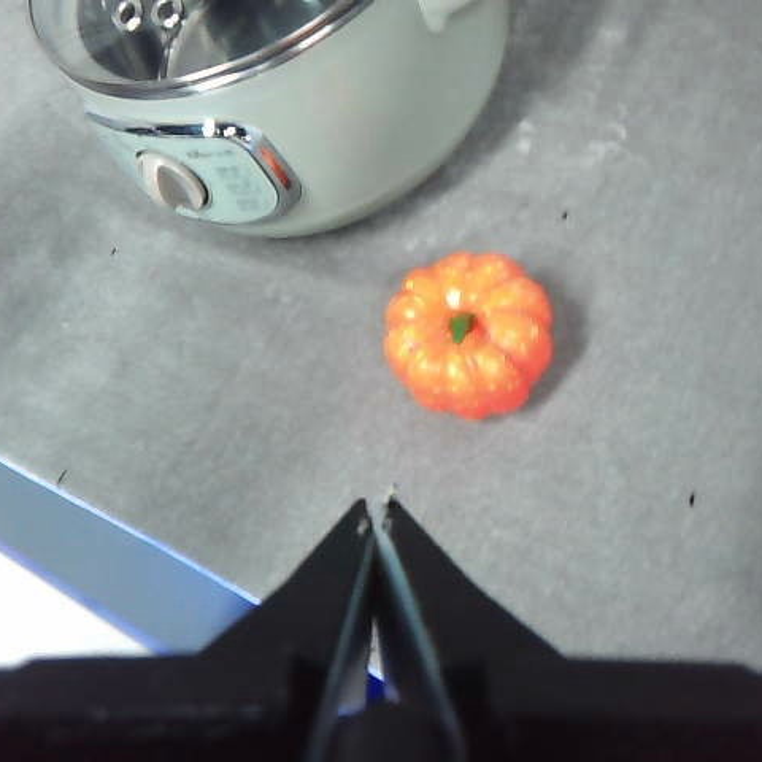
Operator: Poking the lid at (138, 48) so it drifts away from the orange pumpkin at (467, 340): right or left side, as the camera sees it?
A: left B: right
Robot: B
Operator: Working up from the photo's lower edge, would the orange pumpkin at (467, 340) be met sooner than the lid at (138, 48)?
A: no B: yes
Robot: B
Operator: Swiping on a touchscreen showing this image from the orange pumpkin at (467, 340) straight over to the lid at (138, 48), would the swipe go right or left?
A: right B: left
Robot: B
